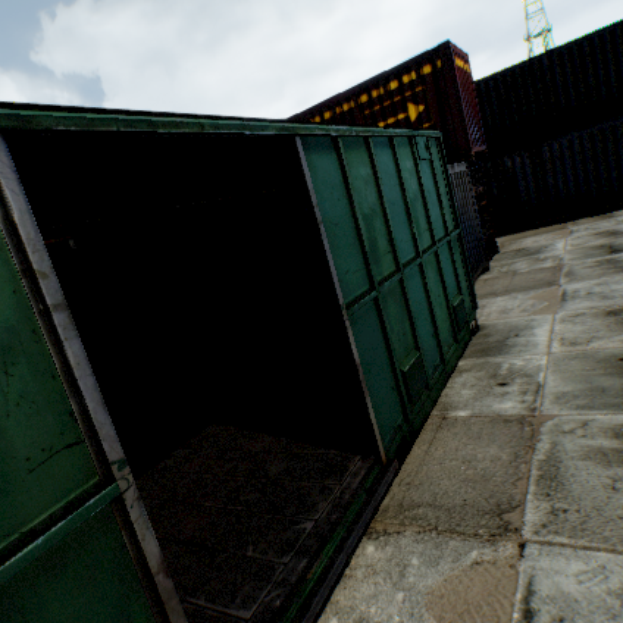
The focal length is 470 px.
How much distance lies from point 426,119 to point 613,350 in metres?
9.00

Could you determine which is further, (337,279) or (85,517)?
(337,279)

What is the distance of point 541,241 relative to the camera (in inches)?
634

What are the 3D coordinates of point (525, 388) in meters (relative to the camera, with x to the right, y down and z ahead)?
(2.58, 0.97, 6.18)

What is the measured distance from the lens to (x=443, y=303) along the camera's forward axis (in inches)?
283

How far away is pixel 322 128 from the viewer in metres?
4.34

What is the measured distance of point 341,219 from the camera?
4.59m

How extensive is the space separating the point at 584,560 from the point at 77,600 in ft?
10.7

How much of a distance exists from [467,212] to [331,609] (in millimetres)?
11125

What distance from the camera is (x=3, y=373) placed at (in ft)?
5.49

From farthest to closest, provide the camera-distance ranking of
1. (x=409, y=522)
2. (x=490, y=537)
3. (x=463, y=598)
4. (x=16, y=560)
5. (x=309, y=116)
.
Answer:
(x=309, y=116) > (x=409, y=522) > (x=490, y=537) > (x=463, y=598) > (x=16, y=560)

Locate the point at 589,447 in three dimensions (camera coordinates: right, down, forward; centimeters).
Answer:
(252, 126, 467)

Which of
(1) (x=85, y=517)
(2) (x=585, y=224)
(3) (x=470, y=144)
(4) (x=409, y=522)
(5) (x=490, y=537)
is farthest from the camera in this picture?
(2) (x=585, y=224)

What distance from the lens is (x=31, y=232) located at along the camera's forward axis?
182cm

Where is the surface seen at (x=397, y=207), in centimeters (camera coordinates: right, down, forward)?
(101, -126, 605)

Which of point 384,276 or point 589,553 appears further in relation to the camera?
point 384,276

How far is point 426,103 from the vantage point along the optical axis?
13.5 metres

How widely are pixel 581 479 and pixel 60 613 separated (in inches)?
162

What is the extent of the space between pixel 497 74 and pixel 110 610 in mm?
21807

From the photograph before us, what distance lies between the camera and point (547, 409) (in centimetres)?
555

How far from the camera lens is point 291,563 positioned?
10.7 feet

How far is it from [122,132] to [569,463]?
14.8 feet

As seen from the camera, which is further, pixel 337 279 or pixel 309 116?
pixel 309 116
